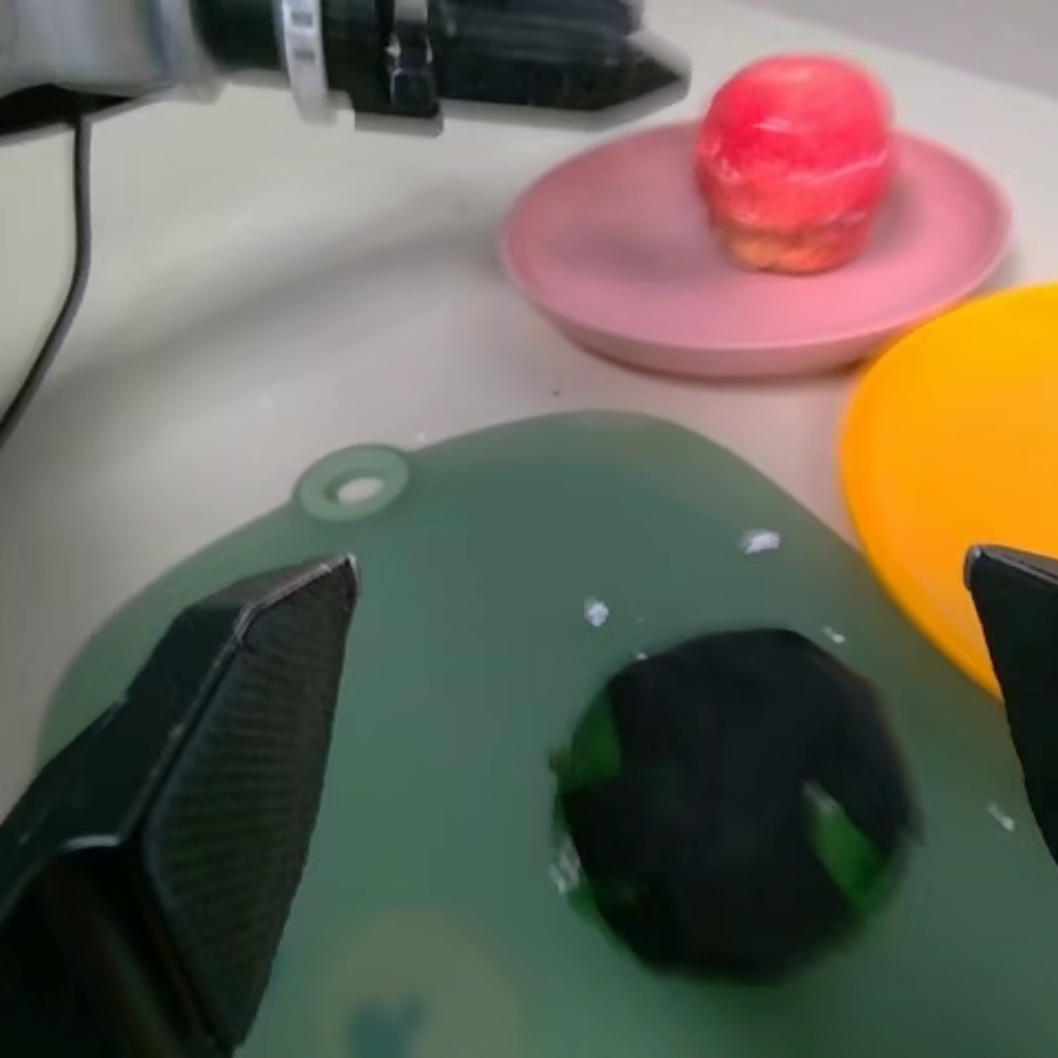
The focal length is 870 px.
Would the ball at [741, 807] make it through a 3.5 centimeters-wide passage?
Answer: Nope
